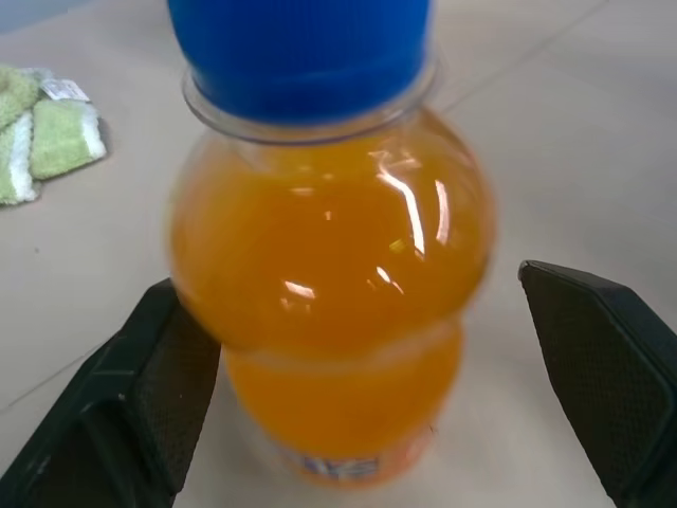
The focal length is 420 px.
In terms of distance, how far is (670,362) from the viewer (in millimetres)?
60

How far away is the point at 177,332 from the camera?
7.0 centimetres

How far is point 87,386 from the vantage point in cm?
5.9

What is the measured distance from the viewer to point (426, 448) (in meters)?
0.130

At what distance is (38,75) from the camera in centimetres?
31.3

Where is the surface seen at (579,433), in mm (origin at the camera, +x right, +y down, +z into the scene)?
(44, 33, 75)

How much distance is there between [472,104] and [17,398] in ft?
0.934

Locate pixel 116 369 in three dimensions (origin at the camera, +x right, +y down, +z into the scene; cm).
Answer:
(-3.3, 1.7, 6.1)

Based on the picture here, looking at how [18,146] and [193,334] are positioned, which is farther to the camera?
[18,146]

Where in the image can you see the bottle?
(327,275)

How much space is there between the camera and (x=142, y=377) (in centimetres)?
6.1

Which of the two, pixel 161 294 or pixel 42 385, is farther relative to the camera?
pixel 42 385

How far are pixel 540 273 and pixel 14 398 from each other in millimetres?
205

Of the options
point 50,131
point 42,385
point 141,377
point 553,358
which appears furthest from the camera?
point 50,131

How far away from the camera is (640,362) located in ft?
0.203

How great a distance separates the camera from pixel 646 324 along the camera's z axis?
0.217 ft

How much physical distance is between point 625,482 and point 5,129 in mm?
309

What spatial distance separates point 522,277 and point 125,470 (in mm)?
90
